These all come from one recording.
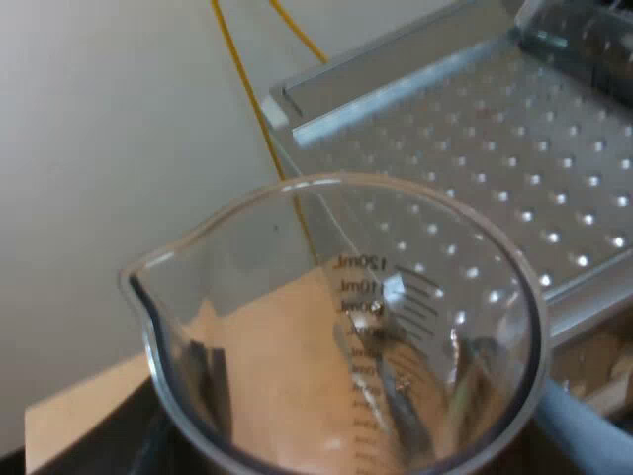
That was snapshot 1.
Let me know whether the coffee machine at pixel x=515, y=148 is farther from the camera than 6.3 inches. Yes.
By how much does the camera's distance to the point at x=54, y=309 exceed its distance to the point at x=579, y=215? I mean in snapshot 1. 34.8 inches.
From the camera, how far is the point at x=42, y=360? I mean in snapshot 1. 47.9 inches.
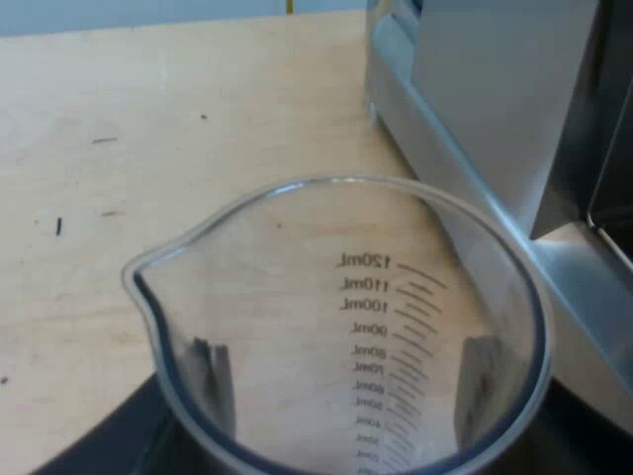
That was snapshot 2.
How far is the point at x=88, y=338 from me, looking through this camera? 9.2 inches.
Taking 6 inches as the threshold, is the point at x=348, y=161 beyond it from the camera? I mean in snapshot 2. Yes.
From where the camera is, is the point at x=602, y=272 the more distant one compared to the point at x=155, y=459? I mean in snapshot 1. Yes.
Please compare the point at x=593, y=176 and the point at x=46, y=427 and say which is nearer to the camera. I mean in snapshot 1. The point at x=593, y=176.
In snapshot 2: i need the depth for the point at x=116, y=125 13.5 inches.
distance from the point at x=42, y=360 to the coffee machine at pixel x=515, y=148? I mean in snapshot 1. 45.7 inches.
